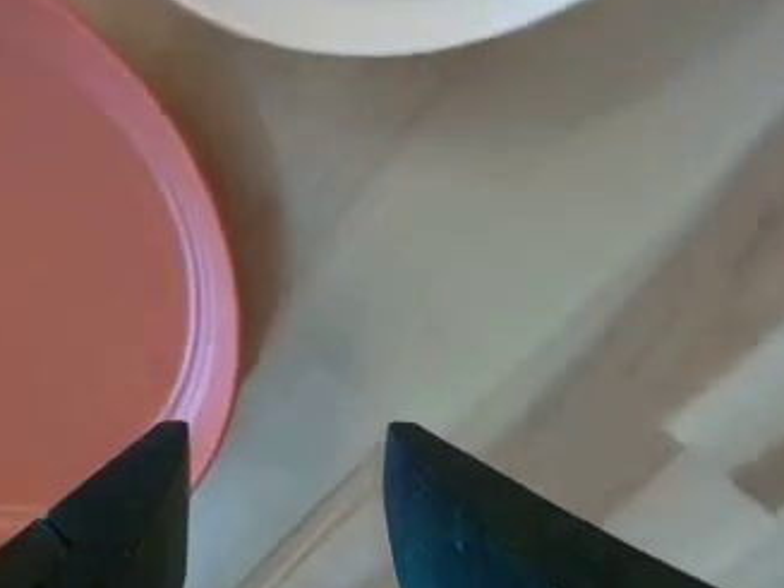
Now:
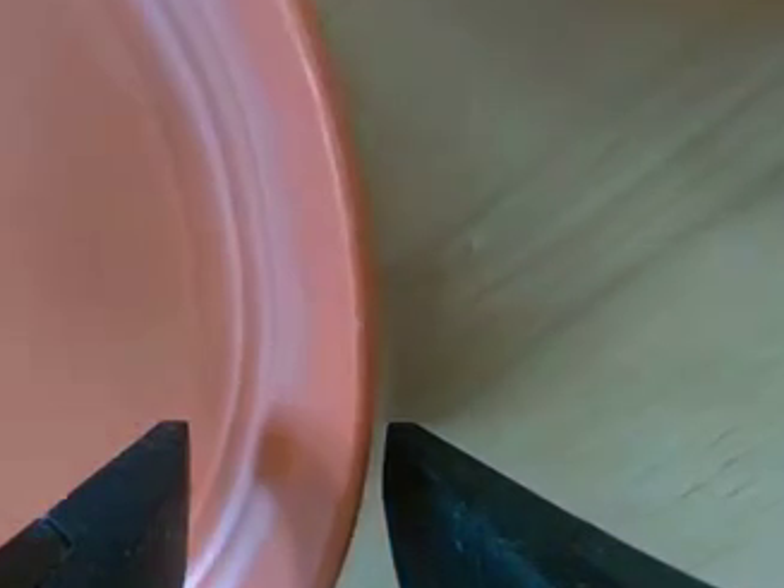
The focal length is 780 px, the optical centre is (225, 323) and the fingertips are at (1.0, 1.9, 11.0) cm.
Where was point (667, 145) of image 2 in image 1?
[381, 137]
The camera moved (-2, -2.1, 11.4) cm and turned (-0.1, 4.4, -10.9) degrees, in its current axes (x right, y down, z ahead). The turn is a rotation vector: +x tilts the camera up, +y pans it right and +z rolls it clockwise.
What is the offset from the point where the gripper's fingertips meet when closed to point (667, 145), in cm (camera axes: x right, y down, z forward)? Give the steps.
In image 1: (381, 137)
Lens distortion: small
Corrected for the turn = (381, 137) rotated by (0.1, -4.4, 10.9) degrees = (352, 165)
Disparity in x = 352 - 667 = -315 px
Pixels from centre = 352 - 225 = 127 px
Depth = (focal length · move right - pixels from centre · move ahead) / disparity = (780 · (-2) - 127 · 11.4) / (-315) = (-1560 - 1447.8) / (-315) = -3007.8 / (-315) = 9.5 cm
Right of the camera = (x - centre x) · depth / focal length = (667 - 225) · 9.5 / 780 = 5.4 cm
Down from the camera = (y - centre y) · depth / focal length = (145 - 323) · 9.5 / 780 = -2.2 cm
Offset = (right, down, depth) - fingertips = (5.4, -2.2, 9.5) - (1.0, 1.9, 11.0) = (4.4, -4.1, -1.5) cm
If I closed now, would that point be between the fingertips? no
